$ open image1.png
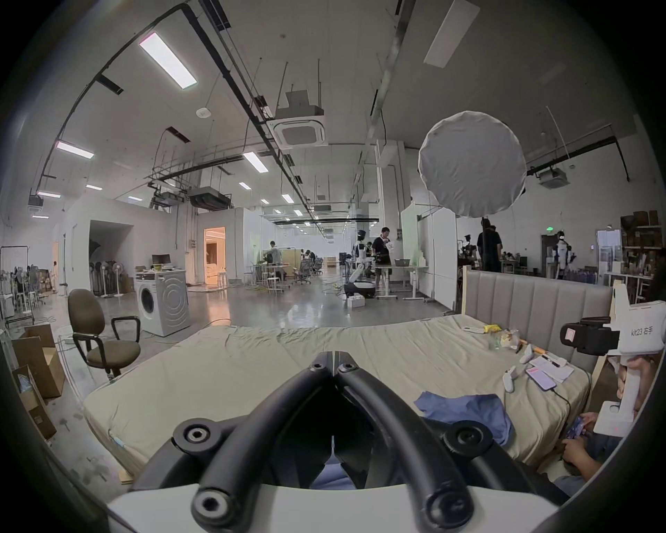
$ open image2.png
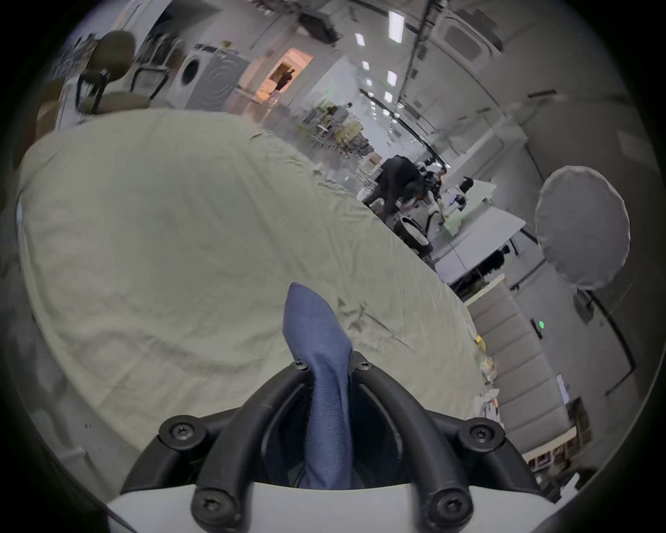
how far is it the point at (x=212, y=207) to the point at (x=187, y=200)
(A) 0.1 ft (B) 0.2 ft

(B) 0.2 ft

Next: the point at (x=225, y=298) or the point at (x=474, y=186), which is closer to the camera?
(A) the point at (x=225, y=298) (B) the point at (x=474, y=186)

(A) the point at (x=225, y=298)

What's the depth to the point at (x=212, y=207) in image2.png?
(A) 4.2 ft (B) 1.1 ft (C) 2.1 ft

(B) 1.1 ft

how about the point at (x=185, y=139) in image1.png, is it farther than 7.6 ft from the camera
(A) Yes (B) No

(A) Yes

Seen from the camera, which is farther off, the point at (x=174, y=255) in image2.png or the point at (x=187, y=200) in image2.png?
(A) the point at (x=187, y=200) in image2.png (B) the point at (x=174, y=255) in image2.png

(A) the point at (x=187, y=200) in image2.png

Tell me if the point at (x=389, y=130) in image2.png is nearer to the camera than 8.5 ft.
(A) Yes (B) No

(B) No

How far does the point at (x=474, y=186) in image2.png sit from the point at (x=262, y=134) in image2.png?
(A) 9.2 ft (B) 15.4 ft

(B) 15.4 ft

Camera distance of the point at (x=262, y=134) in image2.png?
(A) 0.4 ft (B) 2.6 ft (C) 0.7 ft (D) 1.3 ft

(B) 2.6 ft

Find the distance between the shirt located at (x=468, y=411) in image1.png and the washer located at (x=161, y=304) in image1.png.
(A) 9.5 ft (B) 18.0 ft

(A) 9.5 ft

